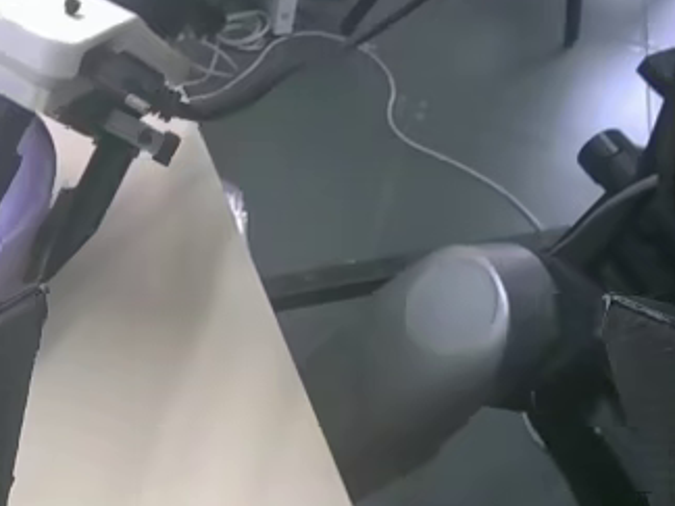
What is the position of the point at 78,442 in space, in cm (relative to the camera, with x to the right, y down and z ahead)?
(-9.7, 7.1, 29.9)

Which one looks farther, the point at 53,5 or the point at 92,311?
the point at 92,311

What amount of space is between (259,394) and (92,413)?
0.216 ft

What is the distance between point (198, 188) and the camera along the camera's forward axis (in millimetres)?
396

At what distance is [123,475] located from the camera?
11.61 inches

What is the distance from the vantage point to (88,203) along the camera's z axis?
1.054 feet

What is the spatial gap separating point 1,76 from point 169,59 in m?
0.061

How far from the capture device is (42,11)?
262 millimetres

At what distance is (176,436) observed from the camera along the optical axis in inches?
12.19

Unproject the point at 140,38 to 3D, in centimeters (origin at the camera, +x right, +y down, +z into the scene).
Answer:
(-6.9, -7.5, 28.3)

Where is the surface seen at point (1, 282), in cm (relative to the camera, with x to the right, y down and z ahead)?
(-13.3, 1.1, 31.4)

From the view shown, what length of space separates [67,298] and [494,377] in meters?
0.251

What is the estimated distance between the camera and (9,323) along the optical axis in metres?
0.085

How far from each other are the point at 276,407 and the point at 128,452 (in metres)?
0.061

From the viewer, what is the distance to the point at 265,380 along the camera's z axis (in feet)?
1.096

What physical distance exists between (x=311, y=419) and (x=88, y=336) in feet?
0.318

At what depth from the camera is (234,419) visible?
0.320 m

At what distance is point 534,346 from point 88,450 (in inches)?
11.19

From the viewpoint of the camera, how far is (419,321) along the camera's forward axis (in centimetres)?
49.0
